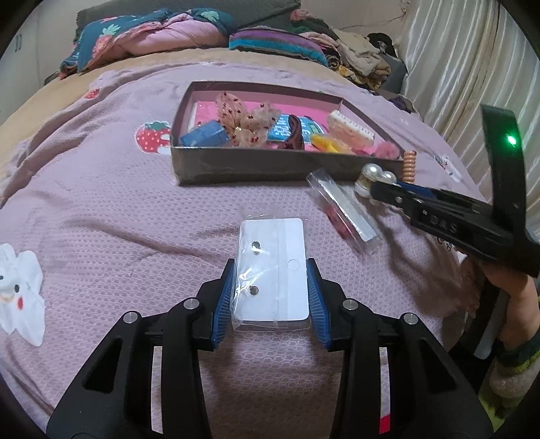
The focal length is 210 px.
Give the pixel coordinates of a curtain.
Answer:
(473, 68)

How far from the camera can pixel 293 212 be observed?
178mm

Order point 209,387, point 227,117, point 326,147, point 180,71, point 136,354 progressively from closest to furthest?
point 136,354 < point 209,387 < point 227,117 < point 326,147 < point 180,71

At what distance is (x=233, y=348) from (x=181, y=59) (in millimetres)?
928

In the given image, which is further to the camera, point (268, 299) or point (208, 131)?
point (208, 131)

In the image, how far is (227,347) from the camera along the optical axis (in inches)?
4.01

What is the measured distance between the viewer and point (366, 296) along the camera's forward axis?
140 millimetres

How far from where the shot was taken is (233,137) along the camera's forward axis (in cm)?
20.7

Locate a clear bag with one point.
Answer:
[272, 270]

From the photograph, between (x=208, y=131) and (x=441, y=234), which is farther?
(x=208, y=131)

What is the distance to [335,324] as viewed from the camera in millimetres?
66

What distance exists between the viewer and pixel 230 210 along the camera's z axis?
0.17 metres

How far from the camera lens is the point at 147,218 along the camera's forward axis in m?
0.14

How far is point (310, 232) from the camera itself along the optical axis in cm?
16.9

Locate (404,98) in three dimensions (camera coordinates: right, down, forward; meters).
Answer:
(1.153, -0.996, 1.288)

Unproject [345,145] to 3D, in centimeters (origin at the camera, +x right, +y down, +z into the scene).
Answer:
(11.1, -10.3, 27.8)

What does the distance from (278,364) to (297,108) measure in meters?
0.38

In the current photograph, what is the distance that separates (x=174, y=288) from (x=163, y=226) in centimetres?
5.0

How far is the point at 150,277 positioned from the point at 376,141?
36.1 centimetres
